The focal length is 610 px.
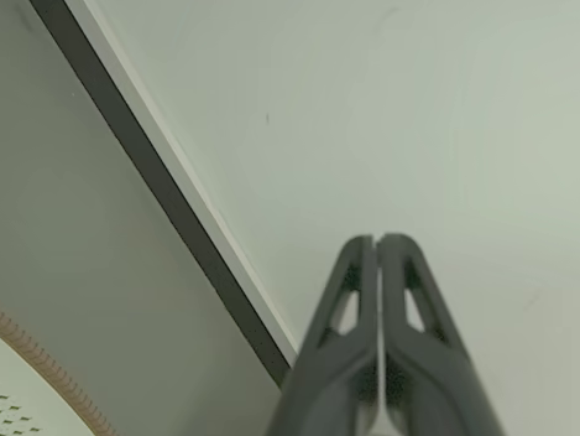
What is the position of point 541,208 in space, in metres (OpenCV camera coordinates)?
(0.305, -0.011, 0.701)

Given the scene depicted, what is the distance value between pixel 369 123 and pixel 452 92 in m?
0.103

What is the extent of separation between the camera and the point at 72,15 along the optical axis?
70.2cm

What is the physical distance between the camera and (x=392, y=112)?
2.227 ft

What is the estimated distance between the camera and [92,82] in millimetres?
750

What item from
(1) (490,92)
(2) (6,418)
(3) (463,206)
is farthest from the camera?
(3) (463,206)

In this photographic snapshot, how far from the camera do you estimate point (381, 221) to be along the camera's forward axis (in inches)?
29.88

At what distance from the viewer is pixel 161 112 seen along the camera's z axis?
0.758 meters

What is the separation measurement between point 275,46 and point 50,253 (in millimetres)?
327

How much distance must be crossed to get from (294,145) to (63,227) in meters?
0.274

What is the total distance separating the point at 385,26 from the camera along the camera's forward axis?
2.055ft

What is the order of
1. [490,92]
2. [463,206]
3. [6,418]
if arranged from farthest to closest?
[463,206] → [490,92] → [6,418]

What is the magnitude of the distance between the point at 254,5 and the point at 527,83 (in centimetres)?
30.6

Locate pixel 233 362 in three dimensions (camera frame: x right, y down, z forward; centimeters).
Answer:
(-8.0, 21.2, 90.8)

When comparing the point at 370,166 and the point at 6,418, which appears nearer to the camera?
the point at 6,418

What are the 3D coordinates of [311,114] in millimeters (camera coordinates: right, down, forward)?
(26, -122, 707)

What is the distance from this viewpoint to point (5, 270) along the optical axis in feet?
2.023

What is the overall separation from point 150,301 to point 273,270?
0.569ft

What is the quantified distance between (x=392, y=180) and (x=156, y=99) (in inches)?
11.89

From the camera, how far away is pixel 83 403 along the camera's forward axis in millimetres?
467

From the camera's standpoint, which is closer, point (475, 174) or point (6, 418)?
point (6, 418)

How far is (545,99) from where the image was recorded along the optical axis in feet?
2.048

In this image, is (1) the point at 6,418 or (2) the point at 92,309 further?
(2) the point at 92,309
